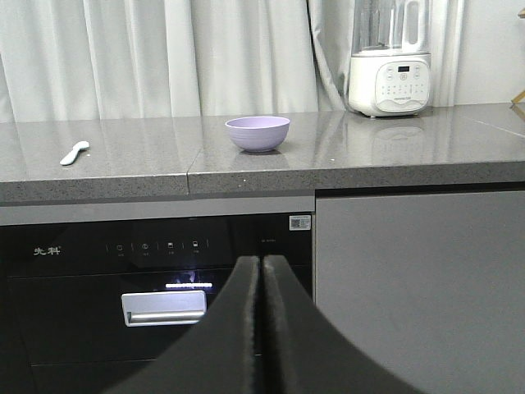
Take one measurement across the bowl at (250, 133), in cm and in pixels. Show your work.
Real size ≈ 11.4 cm
Edge pixels: (229, 133), (286, 133)
Apparent size = 286 − 229 = 57 px
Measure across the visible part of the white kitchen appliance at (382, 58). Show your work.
Real size ≈ 20.7 cm
Edge pixels: (351, 58), (430, 58)
Apparent size = 430 − 351 = 79 px
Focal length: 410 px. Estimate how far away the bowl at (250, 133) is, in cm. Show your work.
Depth = focal length × real size / apparent size = 410 × 11.4 / 57 = 82.0 cm
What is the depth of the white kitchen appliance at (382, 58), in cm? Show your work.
Depth = focal length × real size / apparent size = 410 × 20.7 / 79 = 107.4 cm
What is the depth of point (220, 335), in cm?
7.7
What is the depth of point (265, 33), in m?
1.27
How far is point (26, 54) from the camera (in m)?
1.27
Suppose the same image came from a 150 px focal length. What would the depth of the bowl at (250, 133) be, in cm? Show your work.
Depth = focal length × real size / apparent size = 150 × 11.4 / 57 = 30.0 cm
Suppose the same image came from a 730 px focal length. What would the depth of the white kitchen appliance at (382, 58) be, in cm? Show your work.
Depth = focal length × real size / apparent size = 730 × 20.7 / 79 = 191.3 cm
